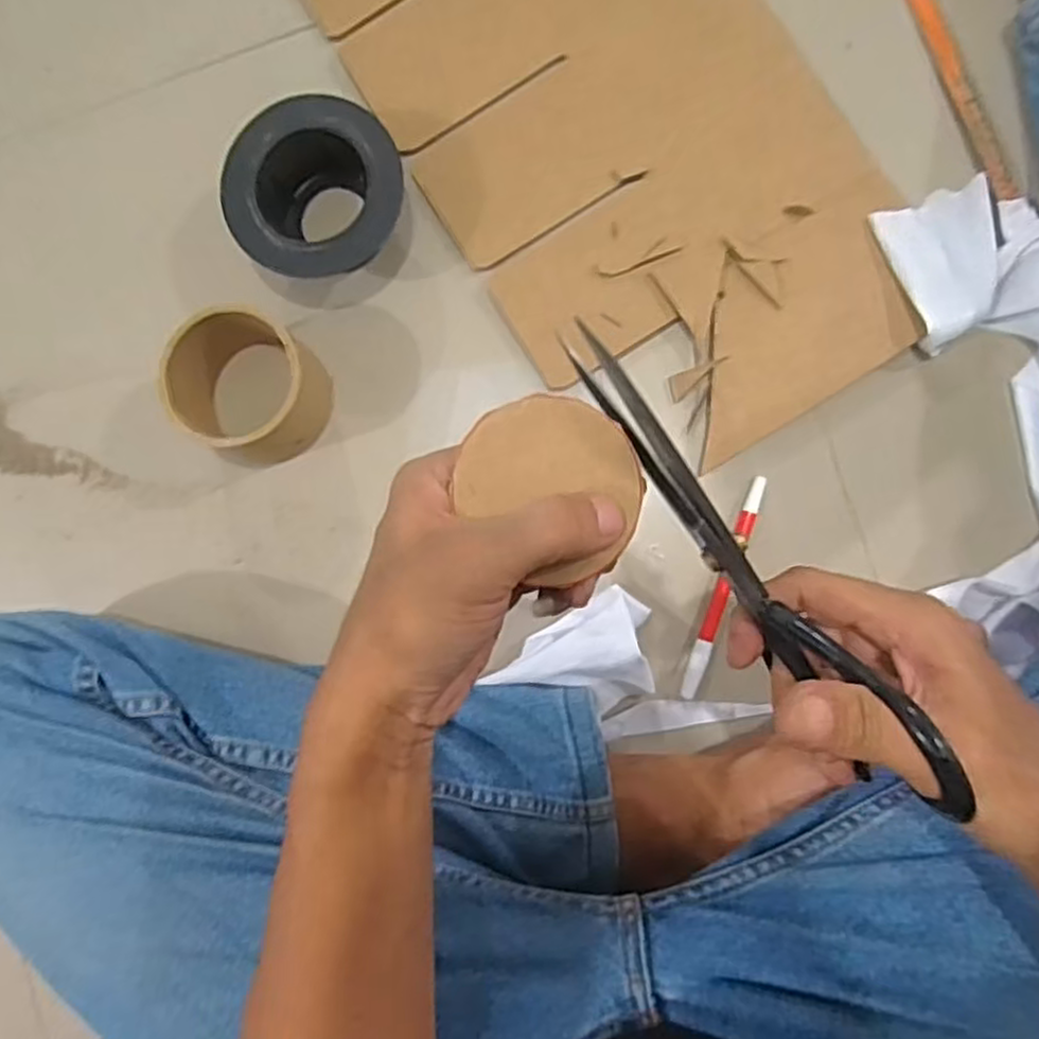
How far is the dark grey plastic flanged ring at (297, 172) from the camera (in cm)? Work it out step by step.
Endpoints: (311, 93), (311, 279)
Physical span ≈ 11.6 cm
Span in the image = 279 - 93 = 186 px
Focal length ≈ 770 px
Depth = focal length · physical span / span in the image = 770 · 11.6 / 186 = 48.0 cm
